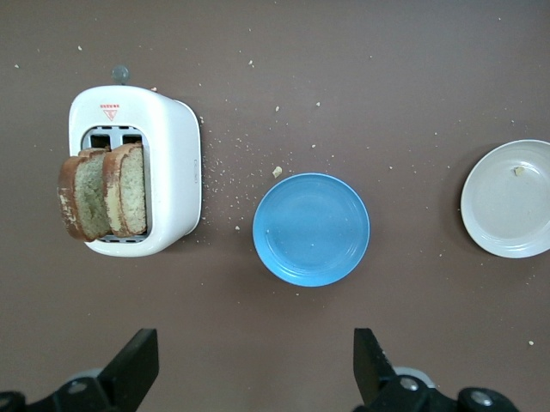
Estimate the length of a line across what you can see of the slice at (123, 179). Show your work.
True size ≈ 10.5 cm
Edge pixels: (122, 145), (126, 236)
Size in the image = √((126 − 122)² + (236 − 145)²) = 91 px
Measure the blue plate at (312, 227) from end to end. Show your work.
True size ≈ 19.6 cm
Edge pixels: (253, 230), (369, 230)
Size in the image = 369 − 253 = 116 px
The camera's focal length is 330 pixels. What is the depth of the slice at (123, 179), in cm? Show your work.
Distance from the camera = focal length × true size ÷ size in the image = 330 × 10.5 ÷ 91 = 38.1 cm
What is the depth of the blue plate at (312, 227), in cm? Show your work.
Distance from the camera = focal length × true size ÷ size in the image = 330 × 19.6 ÷ 116 = 55.8 cm
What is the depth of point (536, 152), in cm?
54.2
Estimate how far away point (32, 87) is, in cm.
56.2
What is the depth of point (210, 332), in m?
0.627
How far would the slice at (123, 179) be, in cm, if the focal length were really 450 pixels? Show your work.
Distance from the camera = focal length × true size ÷ size in the image = 450 × 10.5 ÷ 91 = 51.9 cm
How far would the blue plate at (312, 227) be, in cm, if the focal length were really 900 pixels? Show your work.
Distance from the camera = focal length × true size ÷ size in the image = 900 × 19.6 ÷ 116 = 152.1 cm
